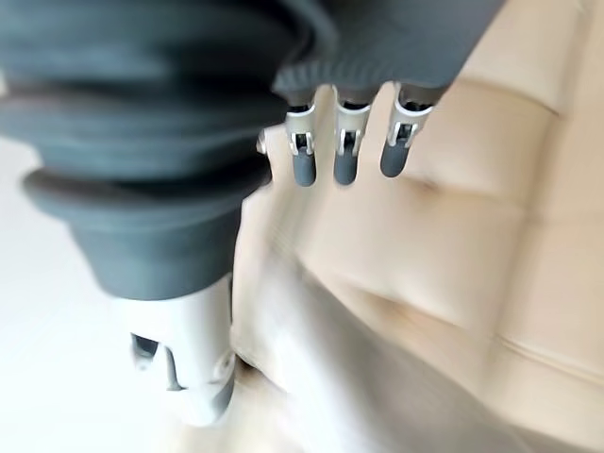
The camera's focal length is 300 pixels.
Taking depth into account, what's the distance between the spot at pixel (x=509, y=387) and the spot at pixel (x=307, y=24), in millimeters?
545 mm.
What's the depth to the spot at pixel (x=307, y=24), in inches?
2.2 in.
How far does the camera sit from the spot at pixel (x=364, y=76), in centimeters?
7.4 cm.
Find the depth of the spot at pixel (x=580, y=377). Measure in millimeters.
356 mm.
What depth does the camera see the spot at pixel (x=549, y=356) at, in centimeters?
39.8 cm.
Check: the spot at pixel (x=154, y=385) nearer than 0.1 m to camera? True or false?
True.
